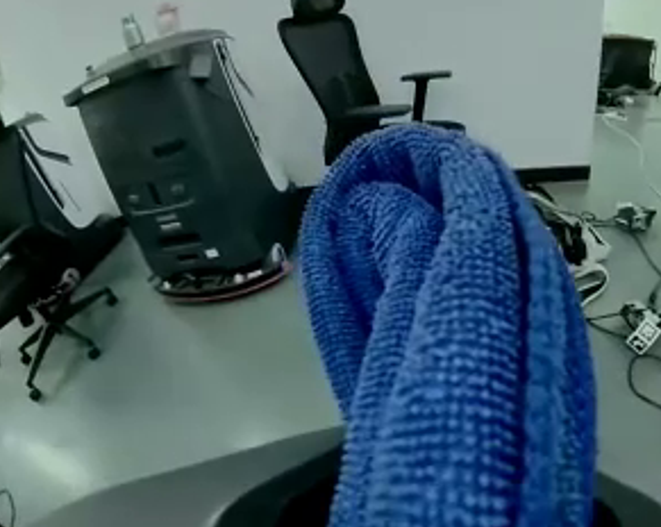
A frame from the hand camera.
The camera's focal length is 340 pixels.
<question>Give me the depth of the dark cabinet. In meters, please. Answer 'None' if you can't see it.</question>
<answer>1.28 meters</answer>
